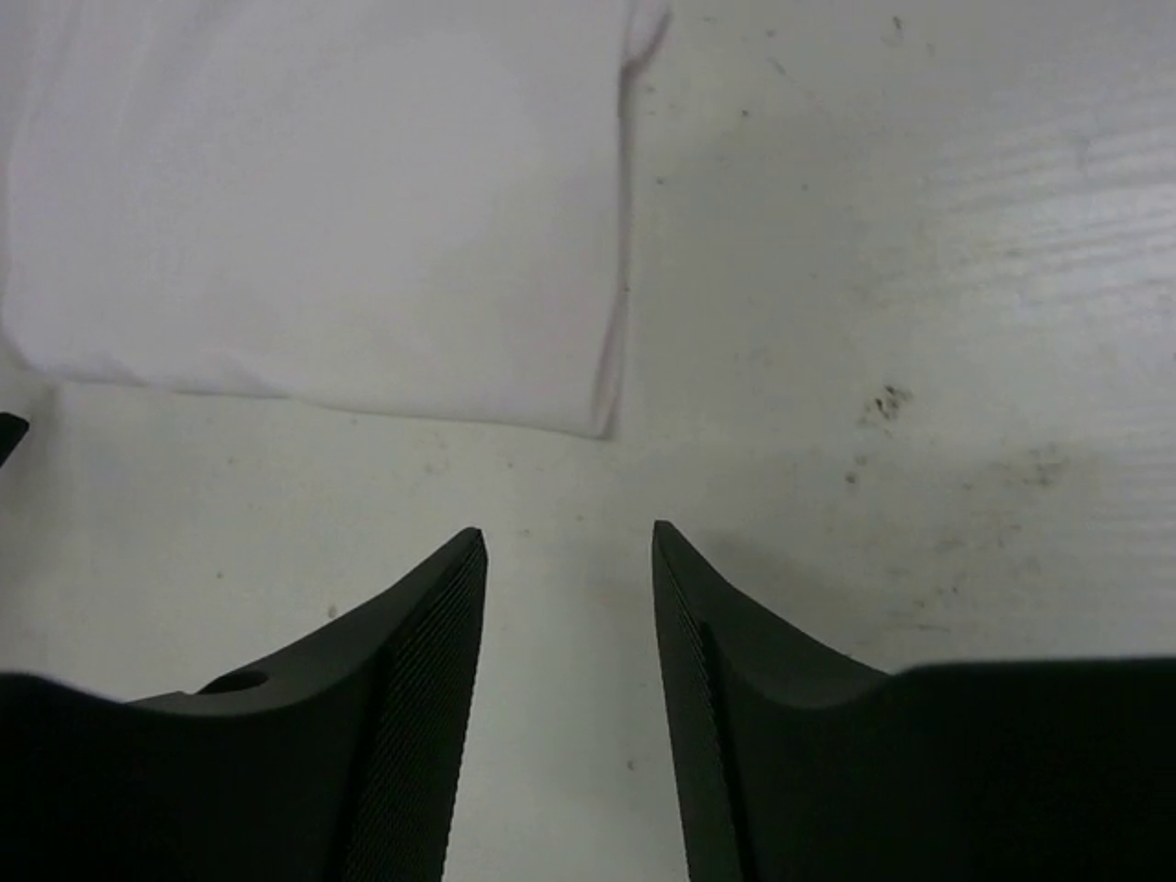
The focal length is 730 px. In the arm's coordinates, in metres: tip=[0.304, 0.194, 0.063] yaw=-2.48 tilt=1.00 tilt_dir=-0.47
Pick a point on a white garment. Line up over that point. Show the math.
White garment: at (340, 203)
Where the gripper would land: (664, 520)
Gap right in the picture: about -0.117 m
Gap up in the picture: about 0.102 m
Picture right, in the arm's axes = (cos(yaw), sin(yaw)) = (cos(-2.48), sin(-2.48)) = (-0.789, -0.614)
Picture up, in the arm's axes = (-sin(yaw), cos(yaw)) = (0.614, -0.789)
Move = gap right * picture right + gap up * picture up = -0.117 * (-0.789, -0.614) + 0.102 * (0.614, -0.789) = (0.155, -0.009) m
New position = tip + move = (0.304, 0.194) + (0.155, -0.009) = (0.459, 0.185) m
Distance to move = sqrt(0.155^2 + (-0.009)^2) = 0.155 m
Lined up before moving (within 0.02 m)? 0.155 >= 0.02, so no
